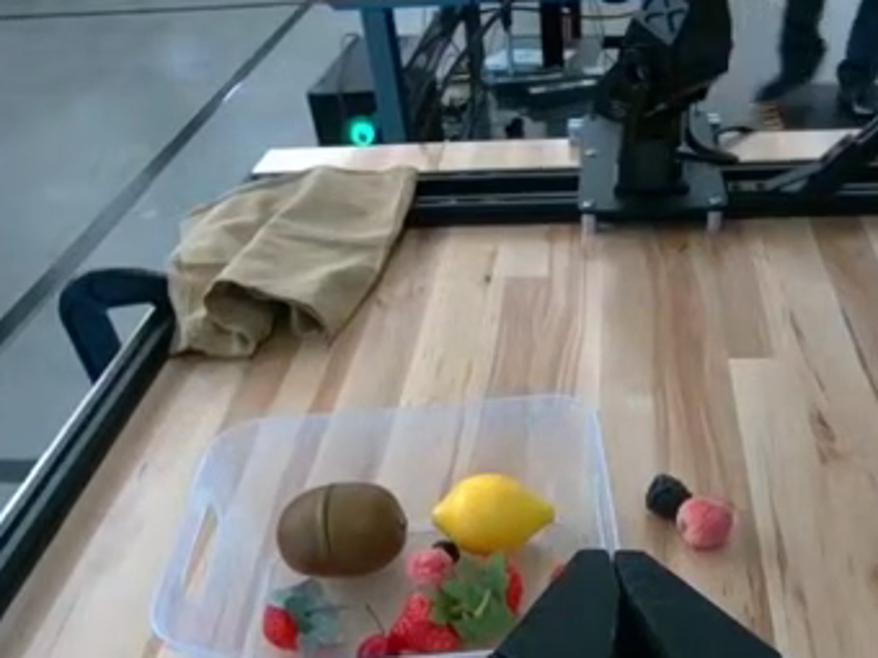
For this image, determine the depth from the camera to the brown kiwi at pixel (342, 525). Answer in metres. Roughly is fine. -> 0.43 metres
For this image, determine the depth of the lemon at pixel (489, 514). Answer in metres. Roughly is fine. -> 0.43 metres
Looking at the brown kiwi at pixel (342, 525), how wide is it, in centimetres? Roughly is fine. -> 7 centimetres
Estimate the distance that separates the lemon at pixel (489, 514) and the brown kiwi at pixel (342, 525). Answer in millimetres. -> 75 millimetres
